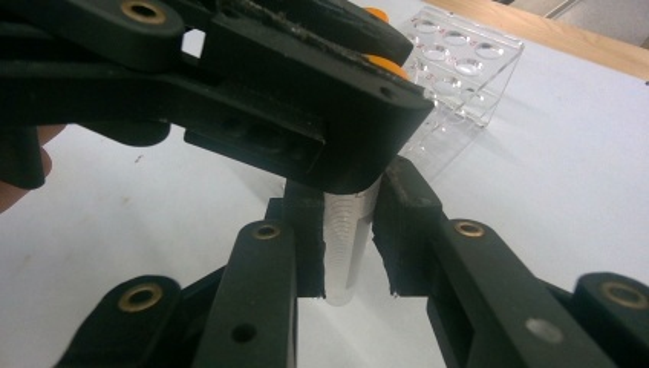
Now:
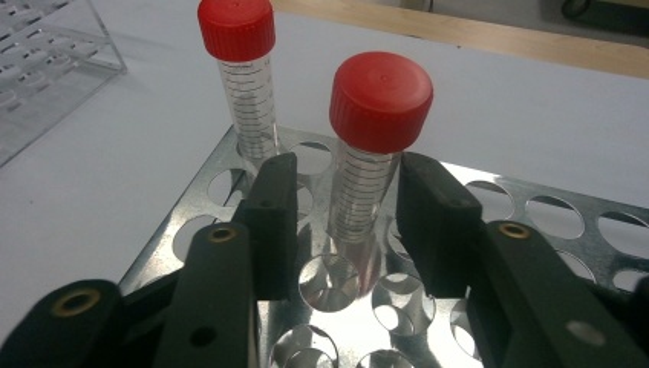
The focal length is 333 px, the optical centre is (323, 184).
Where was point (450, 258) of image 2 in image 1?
on the gripper
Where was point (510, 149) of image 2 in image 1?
out of view
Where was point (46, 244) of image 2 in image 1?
hidden
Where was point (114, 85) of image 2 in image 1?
[474, 142]
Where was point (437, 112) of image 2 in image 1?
out of view
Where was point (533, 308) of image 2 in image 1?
on the gripper
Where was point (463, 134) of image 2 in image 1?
out of view
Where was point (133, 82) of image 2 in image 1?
[496, 144]
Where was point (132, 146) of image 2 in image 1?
[522, 239]
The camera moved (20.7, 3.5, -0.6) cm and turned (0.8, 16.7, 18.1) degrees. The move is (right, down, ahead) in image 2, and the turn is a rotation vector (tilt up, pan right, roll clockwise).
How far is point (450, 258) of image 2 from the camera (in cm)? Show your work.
In image 1: it moves with the camera, so can't triangulate
Depth ≈ 7.8 cm
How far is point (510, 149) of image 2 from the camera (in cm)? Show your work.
In image 1: out of view, so can't triangulate
Depth ≈ 23.6 cm
